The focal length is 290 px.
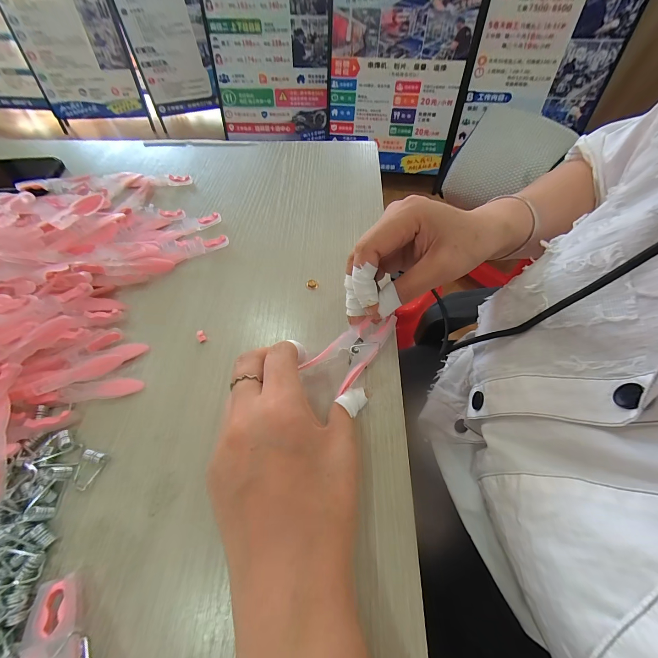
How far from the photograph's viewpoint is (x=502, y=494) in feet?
0.598

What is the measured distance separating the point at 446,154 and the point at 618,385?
156.5 centimetres

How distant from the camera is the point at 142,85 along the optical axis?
1854 mm

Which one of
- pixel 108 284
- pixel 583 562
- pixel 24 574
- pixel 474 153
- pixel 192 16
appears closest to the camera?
pixel 583 562

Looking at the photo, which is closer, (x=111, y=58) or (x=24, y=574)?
(x=24, y=574)

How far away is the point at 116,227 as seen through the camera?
306 millimetres

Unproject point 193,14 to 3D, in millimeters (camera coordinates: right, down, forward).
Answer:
(-754, -1743, 1619)

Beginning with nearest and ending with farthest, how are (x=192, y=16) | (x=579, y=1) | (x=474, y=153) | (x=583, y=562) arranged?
(x=583, y=562) → (x=474, y=153) → (x=579, y=1) → (x=192, y=16)

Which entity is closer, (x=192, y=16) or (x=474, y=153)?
(x=474, y=153)

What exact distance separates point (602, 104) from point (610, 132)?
169.1 cm

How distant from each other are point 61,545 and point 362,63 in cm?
164.5

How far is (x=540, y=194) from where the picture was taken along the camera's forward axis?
10.82 inches

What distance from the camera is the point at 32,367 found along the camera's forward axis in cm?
22.1

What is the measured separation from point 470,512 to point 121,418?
0.287 meters

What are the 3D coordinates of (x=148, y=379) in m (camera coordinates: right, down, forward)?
(-0.141, 0.040, 0.228)

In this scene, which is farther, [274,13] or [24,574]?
[274,13]

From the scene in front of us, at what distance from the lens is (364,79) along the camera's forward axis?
48.65 inches

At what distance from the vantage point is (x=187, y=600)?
0.519 feet

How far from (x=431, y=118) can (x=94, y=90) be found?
2031 mm

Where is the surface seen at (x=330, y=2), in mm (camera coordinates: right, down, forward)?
(5, -1393, 1245)

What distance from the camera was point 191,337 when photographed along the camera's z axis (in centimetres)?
25.0

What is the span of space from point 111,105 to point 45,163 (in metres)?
2.117

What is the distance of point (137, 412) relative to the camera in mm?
215
